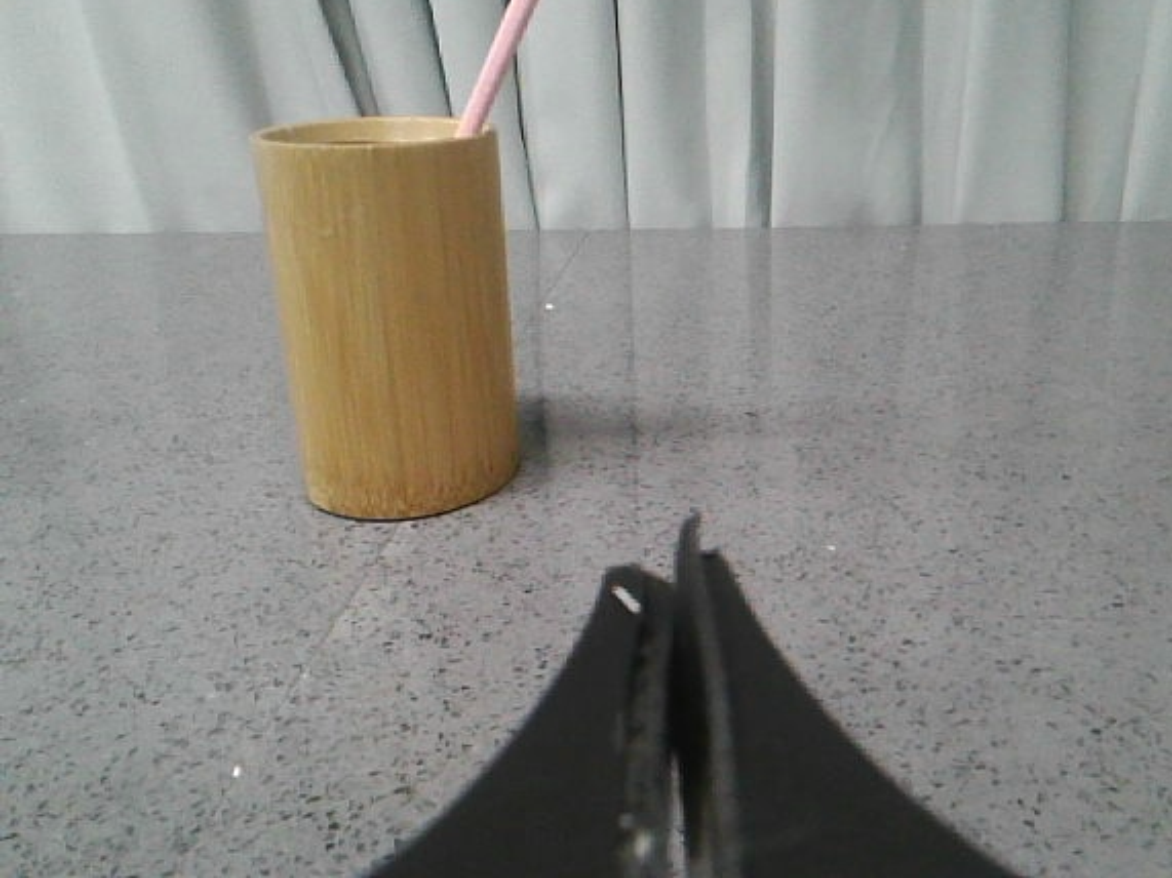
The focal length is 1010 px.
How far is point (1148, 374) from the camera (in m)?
0.461
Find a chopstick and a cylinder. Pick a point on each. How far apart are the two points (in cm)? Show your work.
Chopstick: pixel (522, 7), depth ≈ 32.2 cm
Cylinder: pixel (395, 312), depth ≈ 32.9 cm
Gap across the image ≈ 10.5 cm
Depth gap = 32.9 - 32.2 = 0.7 cm
Distance = √(gap across the image² + depth gap²) = √(10.5² + 0.7²) = 10.5 cm
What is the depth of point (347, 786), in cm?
23.7
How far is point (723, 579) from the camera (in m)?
0.108
